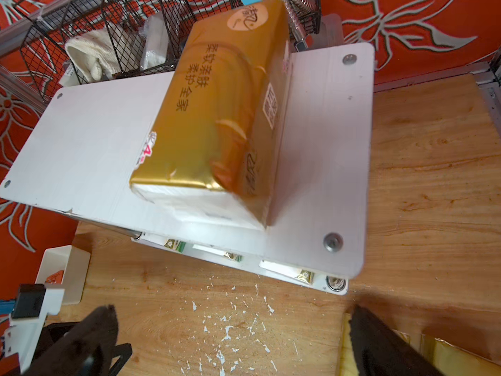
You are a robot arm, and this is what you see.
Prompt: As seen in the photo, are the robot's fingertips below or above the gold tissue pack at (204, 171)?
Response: below

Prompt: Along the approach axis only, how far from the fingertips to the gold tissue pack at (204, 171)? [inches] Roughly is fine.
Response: about 2 in

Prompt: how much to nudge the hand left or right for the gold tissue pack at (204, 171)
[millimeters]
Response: left: 19 mm

